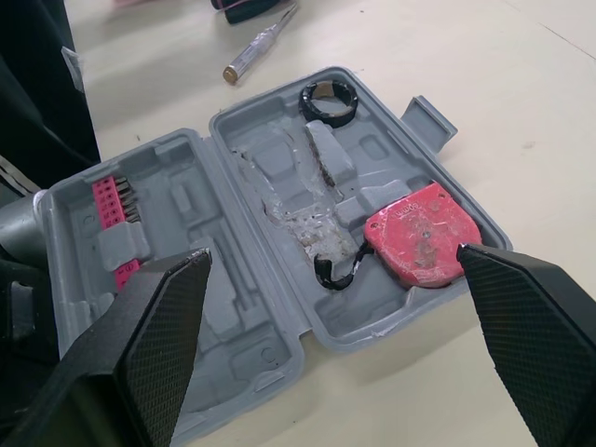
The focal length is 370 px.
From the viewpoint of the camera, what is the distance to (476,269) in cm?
9.3

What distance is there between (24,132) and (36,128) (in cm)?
2.4

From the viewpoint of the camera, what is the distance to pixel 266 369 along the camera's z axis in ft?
0.63

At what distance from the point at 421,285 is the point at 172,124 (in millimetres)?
242

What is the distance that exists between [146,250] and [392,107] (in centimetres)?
21.8

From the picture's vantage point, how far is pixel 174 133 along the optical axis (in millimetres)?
271

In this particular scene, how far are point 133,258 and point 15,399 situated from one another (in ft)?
0.41

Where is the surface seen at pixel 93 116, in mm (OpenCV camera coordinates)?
(-188, -96, 330)

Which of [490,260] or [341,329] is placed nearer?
[490,260]

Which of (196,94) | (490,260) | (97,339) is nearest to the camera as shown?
(97,339)

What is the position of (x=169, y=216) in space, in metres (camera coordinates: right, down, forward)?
(-0.091, -0.004, 0.252)

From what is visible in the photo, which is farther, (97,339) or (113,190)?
(113,190)

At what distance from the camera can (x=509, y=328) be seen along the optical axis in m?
0.08

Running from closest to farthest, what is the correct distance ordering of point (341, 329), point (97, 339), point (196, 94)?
point (97, 339)
point (341, 329)
point (196, 94)

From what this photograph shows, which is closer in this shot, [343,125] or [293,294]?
[293,294]

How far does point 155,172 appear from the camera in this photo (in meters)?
0.27

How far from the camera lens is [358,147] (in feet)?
0.87

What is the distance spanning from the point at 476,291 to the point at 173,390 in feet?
0.25

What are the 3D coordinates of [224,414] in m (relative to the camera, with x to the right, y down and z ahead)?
(-0.035, 0.091, 0.171)

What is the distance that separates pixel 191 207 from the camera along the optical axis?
9.91 inches

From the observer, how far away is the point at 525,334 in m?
0.07

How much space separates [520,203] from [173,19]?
15.47 inches

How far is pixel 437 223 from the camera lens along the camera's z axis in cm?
21.5
